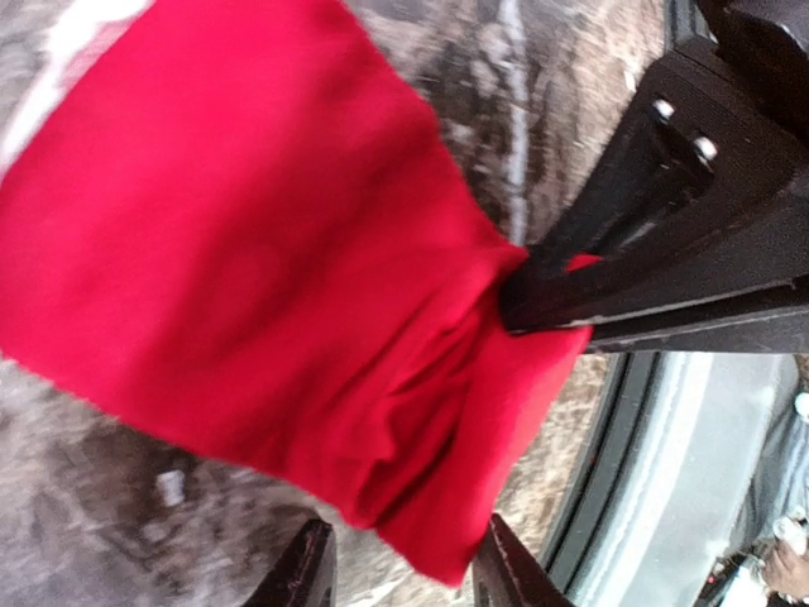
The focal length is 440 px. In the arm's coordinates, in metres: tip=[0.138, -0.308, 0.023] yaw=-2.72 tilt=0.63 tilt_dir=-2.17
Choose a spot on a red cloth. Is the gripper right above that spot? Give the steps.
Red cloth: pixel (254, 259)
Spot straight below the gripper: (403, 531)
Offset right in the image ≈ -0.026 m
Offset up in the image ≈ 0.062 m
Image right, in the arm's axes = (cos(yaw), sin(yaw)) = (cos(-2.72), sin(-2.72)) = (-0.912, -0.409)
Image up, in the arm's axes = (-sin(yaw), cos(yaw)) = (0.409, -0.912)
Move = offset right * image right + offset up * image up = -0.026 * (-0.912, -0.409) + 0.062 * (0.409, -0.912) = (0.049, -0.046) m
New position = tip + move = (0.138, -0.308) + (0.049, -0.046) = (0.187, -0.354) m
Length of the move = sqrt(0.049^2 + (-0.046)^2) = 0.067 m
Lined up (within 0.02 m)? 0.067 >= 0.02, so no
